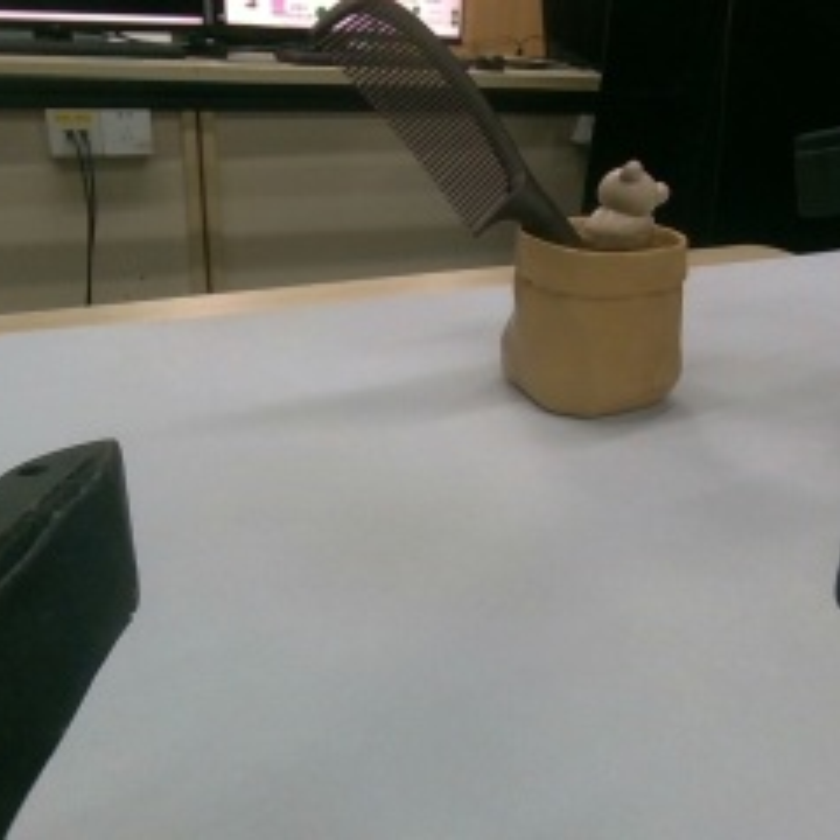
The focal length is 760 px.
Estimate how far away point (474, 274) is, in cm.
61.7
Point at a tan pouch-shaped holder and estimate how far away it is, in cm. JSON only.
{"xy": [593, 337], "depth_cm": 33.2}
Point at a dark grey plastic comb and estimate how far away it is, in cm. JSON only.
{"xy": [407, 75], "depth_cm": 31.2}
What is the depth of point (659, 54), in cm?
139.1
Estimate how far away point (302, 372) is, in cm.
37.8
